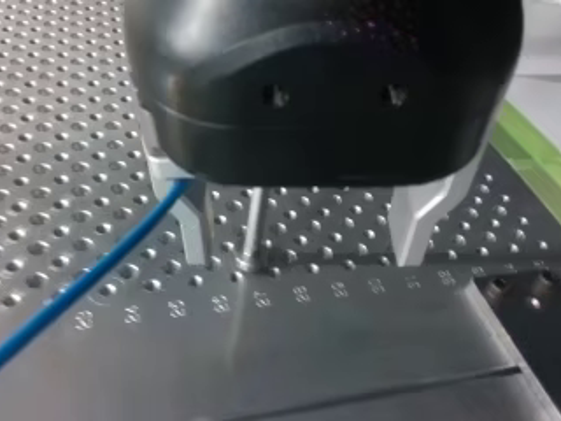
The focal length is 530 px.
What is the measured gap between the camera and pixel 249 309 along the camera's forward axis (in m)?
0.245

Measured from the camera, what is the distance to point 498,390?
235 millimetres

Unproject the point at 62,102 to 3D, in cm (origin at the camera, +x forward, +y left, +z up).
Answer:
(34.7, 14.2, 7.0)

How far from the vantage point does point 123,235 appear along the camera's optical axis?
267 millimetres

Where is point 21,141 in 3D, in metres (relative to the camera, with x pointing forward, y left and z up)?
(0.308, 0.150, 0.040)

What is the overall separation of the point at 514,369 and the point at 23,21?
0.411 meters

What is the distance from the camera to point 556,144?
1.303 feet

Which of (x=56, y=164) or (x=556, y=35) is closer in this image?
(x=56, y=164)

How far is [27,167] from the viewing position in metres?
0.292

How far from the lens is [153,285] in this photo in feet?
0.816

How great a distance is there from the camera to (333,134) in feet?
0.276

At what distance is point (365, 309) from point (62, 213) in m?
0.161

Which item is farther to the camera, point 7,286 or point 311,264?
point 311,264

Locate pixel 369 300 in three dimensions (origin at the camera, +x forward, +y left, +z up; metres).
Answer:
(0.261, -0.043, -0.044)

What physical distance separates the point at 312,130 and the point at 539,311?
22.8 cm

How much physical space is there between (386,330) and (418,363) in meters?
0.020

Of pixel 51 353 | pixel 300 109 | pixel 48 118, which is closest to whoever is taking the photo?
pixel 300 109

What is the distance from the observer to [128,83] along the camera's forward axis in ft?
1.215

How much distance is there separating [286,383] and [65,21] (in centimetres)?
34.6

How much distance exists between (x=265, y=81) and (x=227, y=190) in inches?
9.02

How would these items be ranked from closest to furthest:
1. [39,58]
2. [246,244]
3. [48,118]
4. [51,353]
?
[51,353] < [246,244] < [48,118] < [39,58]

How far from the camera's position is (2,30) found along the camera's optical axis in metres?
0.399

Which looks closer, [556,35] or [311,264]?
[311,264]
